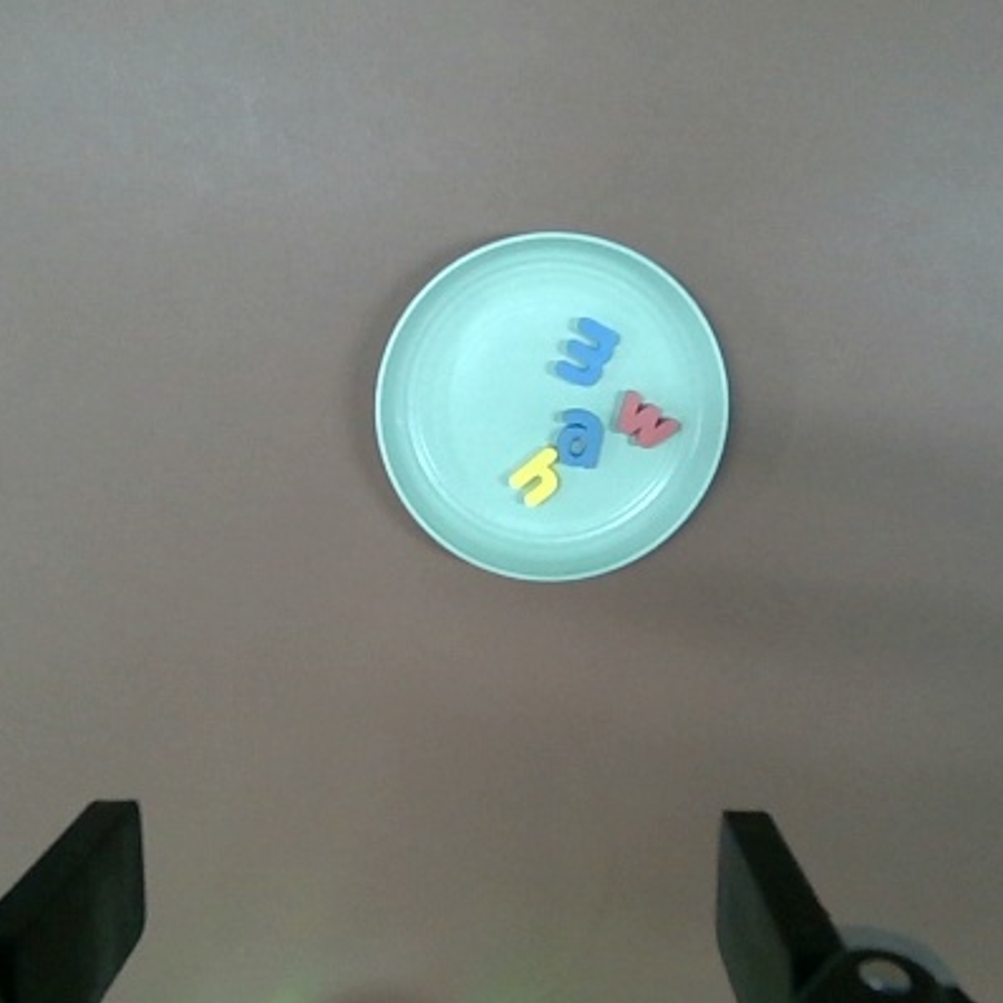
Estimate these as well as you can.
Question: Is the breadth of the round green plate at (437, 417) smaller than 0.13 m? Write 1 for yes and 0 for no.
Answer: 0

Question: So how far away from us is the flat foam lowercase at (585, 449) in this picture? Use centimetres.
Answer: 57.4 cm.

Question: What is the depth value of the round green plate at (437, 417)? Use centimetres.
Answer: 57.3 cm.

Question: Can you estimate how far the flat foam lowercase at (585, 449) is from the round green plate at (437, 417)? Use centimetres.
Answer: 8.9 cm.

